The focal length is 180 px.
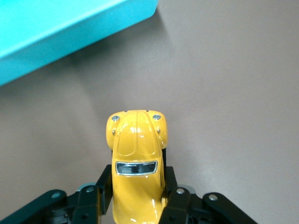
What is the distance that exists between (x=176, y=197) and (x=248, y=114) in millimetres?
231

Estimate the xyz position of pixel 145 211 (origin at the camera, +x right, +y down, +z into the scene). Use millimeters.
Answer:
(-4, 71, 131)

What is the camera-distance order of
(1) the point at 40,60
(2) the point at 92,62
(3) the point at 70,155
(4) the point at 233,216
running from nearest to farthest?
(4) the point at 233,216, (1) the point at 40,60, (2) the point at 92,62, (3) the point at 70,155

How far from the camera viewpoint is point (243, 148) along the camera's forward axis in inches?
11.65

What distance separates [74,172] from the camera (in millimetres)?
304

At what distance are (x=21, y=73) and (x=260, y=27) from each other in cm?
35.1

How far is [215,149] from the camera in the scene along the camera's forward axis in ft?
0.972

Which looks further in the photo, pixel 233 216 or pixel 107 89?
pixel 107 89

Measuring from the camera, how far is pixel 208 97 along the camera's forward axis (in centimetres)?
28.3

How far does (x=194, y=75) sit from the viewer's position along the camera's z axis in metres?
0.278

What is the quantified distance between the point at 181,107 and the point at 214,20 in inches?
5.41

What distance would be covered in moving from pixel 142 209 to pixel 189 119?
18.2 cm

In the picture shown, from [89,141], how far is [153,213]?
0.195m

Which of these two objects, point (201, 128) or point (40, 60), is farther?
point (201, 128)

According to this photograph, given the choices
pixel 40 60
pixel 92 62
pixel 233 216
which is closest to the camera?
pixel 233 216

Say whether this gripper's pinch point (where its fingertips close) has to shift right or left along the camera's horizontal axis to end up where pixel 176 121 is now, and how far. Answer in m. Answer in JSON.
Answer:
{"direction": "right", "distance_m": 0.051}

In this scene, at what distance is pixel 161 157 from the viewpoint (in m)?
0.137

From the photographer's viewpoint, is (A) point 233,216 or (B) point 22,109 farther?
(B) point 22,109

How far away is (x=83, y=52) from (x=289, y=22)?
1.015 feet

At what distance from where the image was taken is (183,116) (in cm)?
28.8

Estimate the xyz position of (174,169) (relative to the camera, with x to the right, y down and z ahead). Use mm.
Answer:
(38, 92, 302)

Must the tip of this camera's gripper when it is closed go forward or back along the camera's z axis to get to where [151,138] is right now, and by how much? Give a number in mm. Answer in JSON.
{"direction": "back", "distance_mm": 32}

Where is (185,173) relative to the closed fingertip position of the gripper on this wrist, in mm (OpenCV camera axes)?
(68, 37, 139)

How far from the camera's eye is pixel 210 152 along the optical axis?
29.7 centimetres

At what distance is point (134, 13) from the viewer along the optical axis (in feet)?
0.688

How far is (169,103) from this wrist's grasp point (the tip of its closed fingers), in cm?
15.0

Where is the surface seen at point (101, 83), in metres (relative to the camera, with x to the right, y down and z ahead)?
(-0.077, -0.047, 0.281)
